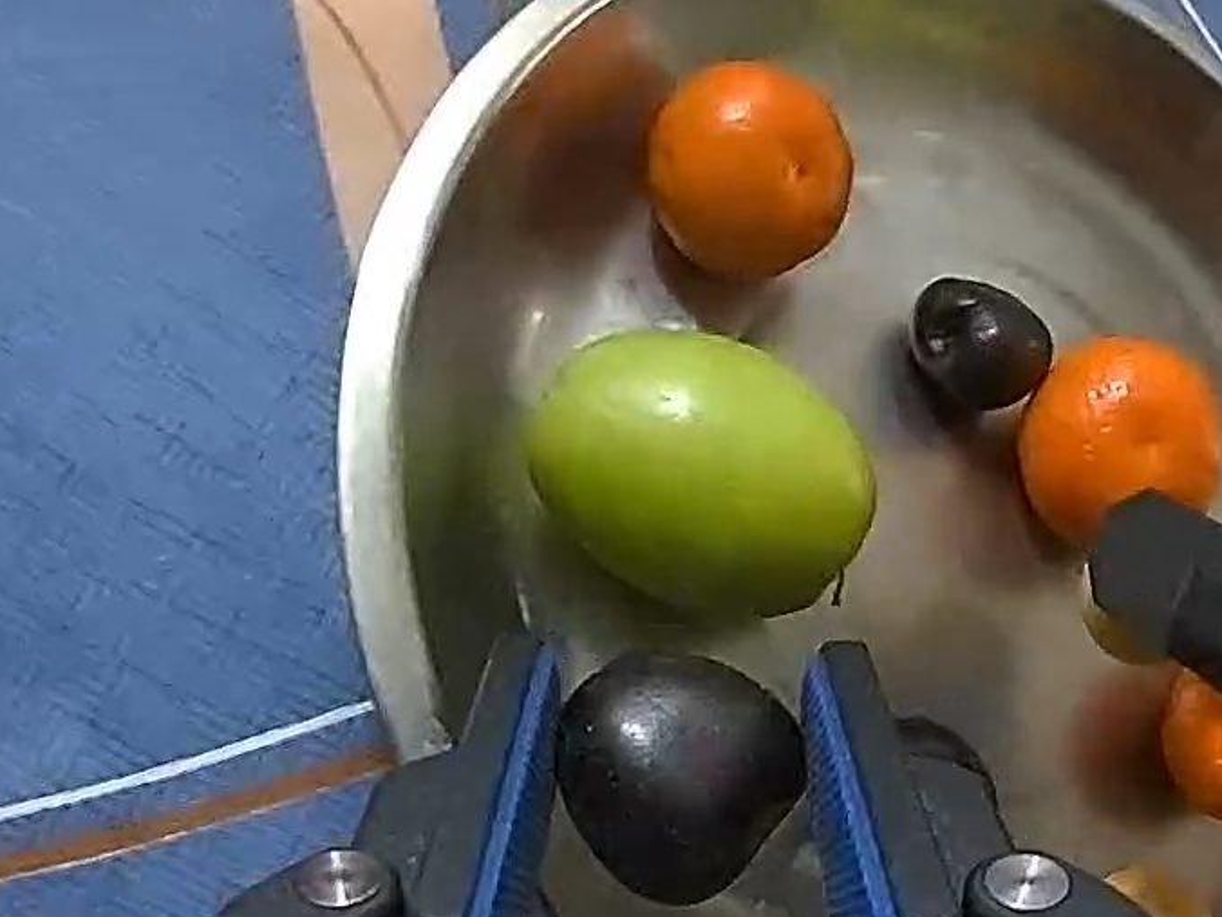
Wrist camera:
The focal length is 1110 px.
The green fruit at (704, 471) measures 1.9in across.
